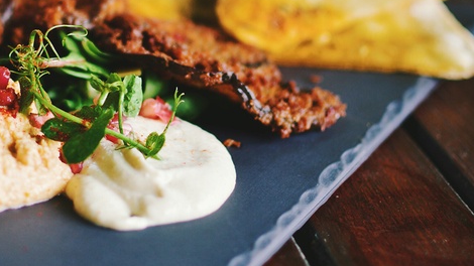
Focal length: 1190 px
the green leaf garnish at pixel (x=89, y=77) width (real) ... 3 centimeters
the green leaf garnish at pixel (x=89, y=77) camera range ... 43 centimeters
